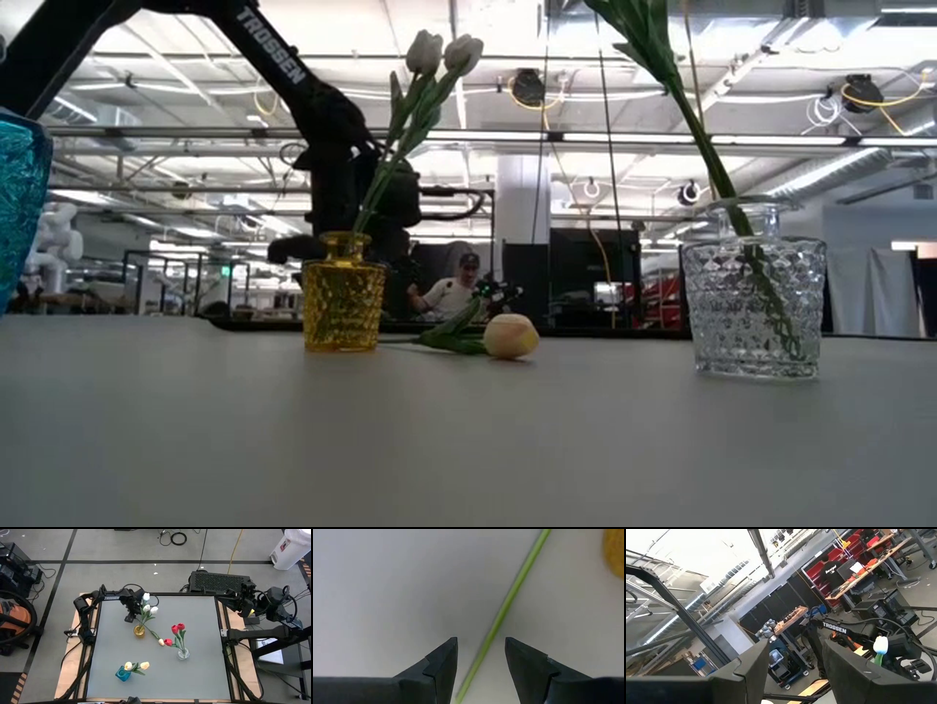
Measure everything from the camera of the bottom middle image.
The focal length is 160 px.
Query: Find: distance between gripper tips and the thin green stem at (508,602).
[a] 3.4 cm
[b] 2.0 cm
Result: [a]
